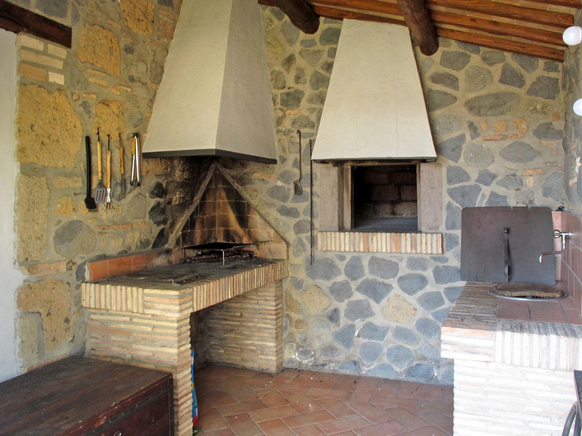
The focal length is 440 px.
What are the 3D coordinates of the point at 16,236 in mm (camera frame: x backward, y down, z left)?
(-2553, 104, 1585)

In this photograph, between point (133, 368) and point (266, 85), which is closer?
point (133, 368)

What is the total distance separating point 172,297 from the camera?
269 centimetres

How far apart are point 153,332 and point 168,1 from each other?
268 cm

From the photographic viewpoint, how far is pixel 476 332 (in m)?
2.02

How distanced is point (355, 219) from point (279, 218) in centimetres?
115

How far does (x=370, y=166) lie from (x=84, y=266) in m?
2.94

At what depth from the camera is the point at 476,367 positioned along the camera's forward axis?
2.05m

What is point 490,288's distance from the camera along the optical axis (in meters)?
2.94

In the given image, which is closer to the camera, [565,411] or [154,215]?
[565,411]

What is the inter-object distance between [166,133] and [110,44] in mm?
719

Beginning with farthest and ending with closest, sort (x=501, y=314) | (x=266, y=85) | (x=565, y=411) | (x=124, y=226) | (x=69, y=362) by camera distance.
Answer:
(x=266, y=85) → (x=124, y=226) → (x=69, y=362) → (x=501, y=314) → (x=565, y=411)

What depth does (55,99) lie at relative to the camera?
2.76 m

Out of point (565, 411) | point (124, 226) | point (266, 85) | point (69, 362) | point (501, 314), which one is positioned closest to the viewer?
point (565, 411)

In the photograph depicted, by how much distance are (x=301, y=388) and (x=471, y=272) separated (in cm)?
166

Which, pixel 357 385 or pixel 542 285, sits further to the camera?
pixel 357 385

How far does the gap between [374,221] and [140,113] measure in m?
2.55

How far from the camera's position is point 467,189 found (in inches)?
136

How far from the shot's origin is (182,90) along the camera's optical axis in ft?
11.5

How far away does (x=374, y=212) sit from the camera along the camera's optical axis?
5.32 meters

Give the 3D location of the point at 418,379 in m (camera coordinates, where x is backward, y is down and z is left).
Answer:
(-3.69, 1.35, -1.07)

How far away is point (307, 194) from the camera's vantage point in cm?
397

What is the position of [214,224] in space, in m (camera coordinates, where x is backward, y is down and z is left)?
(-4.33, 0.06, 0.75)
